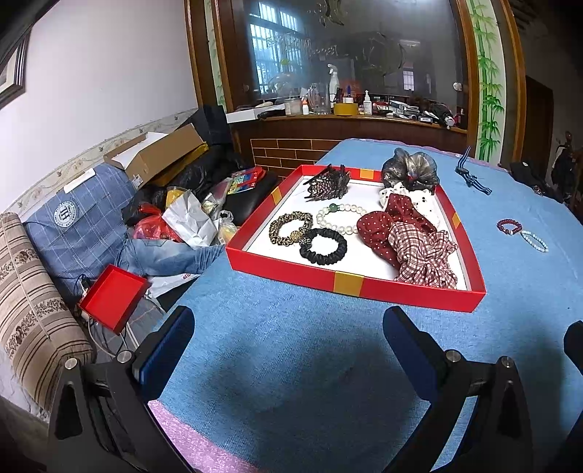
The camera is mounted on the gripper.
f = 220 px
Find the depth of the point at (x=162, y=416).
About 11.3 cm.
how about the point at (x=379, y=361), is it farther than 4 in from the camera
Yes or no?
Yes.
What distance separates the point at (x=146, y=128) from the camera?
About 106.7 cm.
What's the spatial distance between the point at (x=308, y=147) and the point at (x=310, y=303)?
About 92.1 cm.
